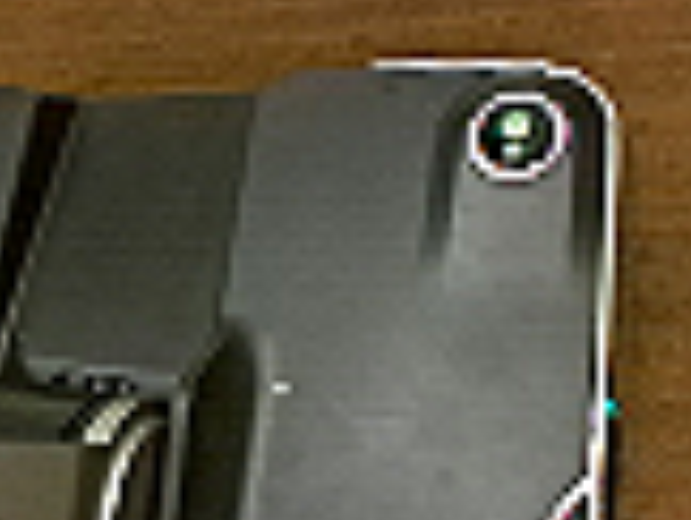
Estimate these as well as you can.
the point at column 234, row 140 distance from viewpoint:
0.578 meters
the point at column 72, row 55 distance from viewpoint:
0.843 meters
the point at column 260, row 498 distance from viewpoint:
0.442 meters
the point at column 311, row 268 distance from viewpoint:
0.484 meters
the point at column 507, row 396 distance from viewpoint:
0.439 meters
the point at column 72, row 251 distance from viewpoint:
0.575 meters
